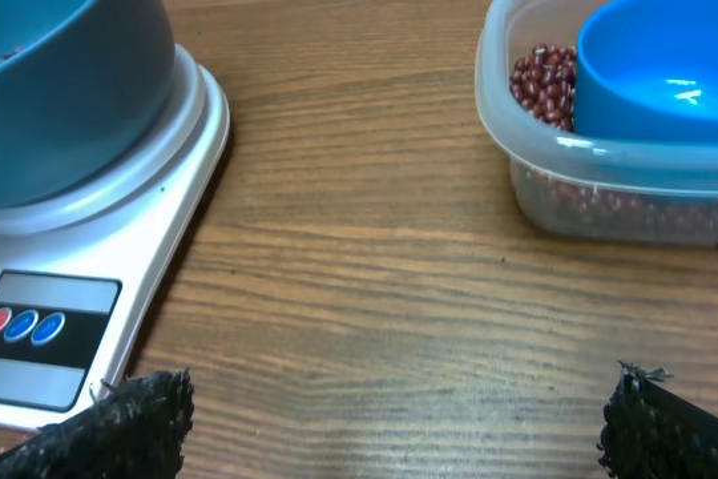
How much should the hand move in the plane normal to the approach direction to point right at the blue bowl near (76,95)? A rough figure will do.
left by 0.13 m / up by 0.05 m
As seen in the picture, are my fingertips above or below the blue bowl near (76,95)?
below
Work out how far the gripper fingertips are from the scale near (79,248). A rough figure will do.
approximately 0.19 m
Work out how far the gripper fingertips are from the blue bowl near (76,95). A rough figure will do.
approximately 0.17 m
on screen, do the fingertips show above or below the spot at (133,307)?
below
